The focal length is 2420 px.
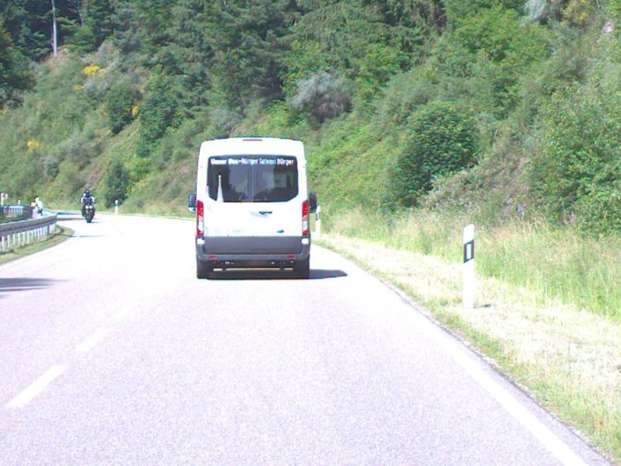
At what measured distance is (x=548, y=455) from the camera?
13962 mm

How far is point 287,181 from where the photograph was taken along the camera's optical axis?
41.1 meters

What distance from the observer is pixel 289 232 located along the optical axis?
135 feet

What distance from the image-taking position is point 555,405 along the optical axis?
17376 millimetres

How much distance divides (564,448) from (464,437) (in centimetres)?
85

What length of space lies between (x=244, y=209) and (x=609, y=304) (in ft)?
40.8

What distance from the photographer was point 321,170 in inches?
1619

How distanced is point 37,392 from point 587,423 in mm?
4476

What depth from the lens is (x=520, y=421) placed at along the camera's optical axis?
52.4 ft

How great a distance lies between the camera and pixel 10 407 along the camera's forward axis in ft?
55.2

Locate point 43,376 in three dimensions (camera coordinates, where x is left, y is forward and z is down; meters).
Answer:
(2.19, 19.80, 1.16)

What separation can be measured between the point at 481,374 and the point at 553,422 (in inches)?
157

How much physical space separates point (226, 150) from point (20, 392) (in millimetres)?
22977

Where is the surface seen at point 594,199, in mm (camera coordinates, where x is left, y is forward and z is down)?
(-5790, 49187, -675)

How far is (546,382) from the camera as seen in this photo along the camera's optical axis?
19.4 m

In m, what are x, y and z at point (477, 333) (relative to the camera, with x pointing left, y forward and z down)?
(-1.80, 26.09, 1.08)

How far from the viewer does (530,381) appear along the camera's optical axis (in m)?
19.4
